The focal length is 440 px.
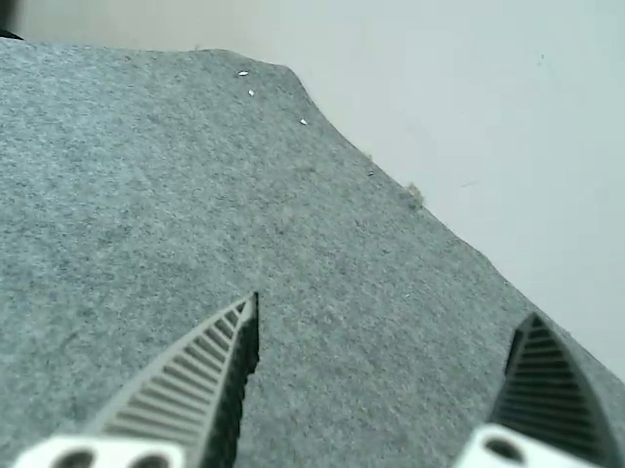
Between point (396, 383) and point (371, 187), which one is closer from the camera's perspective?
point (396, 383)

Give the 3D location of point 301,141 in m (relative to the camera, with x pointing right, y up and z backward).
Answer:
(-0.009, 0.089, -0.404)

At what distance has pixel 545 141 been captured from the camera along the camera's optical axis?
1.383 feet

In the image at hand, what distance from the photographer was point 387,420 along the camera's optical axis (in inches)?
9.16

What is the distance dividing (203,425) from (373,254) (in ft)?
0.84

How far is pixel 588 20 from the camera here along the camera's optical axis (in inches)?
14.93

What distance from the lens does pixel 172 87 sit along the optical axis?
1.191 feet

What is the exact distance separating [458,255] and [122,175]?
0.900 feet

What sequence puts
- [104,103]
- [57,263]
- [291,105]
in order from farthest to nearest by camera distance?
[291,105] → [104,103] → [57,263]

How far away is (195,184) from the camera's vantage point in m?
0.30

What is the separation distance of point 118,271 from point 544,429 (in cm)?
20.5

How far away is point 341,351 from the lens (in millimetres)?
253

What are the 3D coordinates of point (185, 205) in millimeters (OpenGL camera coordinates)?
(-80, 21, -281)

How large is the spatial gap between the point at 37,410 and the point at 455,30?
1.490ft

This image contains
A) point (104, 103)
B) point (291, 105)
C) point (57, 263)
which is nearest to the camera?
point (57, 263)

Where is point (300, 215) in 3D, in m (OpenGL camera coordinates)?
(-0.008, 0.017, -0.326)

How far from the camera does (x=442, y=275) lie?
0.35m

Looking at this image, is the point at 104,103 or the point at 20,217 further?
the point at 104,103

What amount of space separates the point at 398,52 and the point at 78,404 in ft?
1.43

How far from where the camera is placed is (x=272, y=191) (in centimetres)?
33.2

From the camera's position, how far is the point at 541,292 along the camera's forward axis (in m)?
0.45

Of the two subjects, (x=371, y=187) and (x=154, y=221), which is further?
(x=371, y=187)

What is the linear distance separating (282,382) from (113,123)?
0.21m
